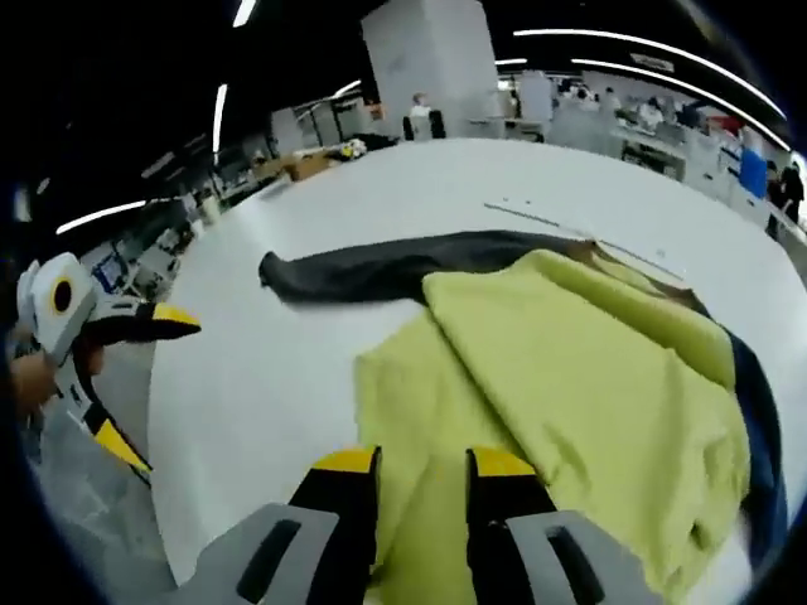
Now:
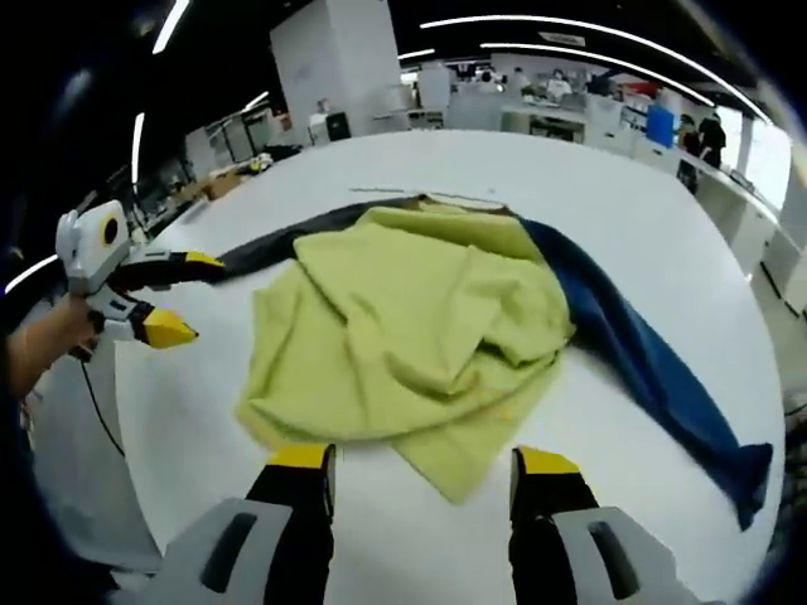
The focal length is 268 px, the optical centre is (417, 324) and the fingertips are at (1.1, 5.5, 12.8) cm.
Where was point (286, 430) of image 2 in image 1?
out of view
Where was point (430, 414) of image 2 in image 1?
out of view
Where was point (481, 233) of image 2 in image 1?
[683, 336]
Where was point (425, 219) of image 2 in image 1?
[615, 293]
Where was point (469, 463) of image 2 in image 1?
out of view
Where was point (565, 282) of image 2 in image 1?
[749, 425]
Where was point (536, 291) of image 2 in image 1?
[729, 439]
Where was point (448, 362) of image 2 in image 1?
[665, 558]
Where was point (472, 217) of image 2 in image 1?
[673, 308]
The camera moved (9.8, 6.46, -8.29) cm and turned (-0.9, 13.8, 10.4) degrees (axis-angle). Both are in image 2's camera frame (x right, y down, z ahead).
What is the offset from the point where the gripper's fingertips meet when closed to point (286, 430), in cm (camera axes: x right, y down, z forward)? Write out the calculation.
Same point in image 1: out of view, so can't triangulate
Depth by eye ≈ 15.3 cm
Right of the camera ≈ -8.7 cm
Down from the camera ≈ 7.0 cm
Offset = (right, down, depth) - fingertips = (-8.7, 7.0, 15.3) - (1.1, 5.5, 12.8) = (-9.8, 1.5, 2.5) cm
Between the fingers? no
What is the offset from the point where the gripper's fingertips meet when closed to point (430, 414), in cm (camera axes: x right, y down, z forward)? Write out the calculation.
Same point in image 1: out of view, so can't triangulate
Depth by eye ≈ 14.6 cm
Right of the camera ≈ 0.7 cm
Down from the camera ≈ 5.1 cm
Offset = (right, down, depth) - fingertips = (0.7, 5.1, 14.6) - (1.1, 5.5, 12.8) = (-0.4, -0.4, 1.8) cm
Between the fingers? no
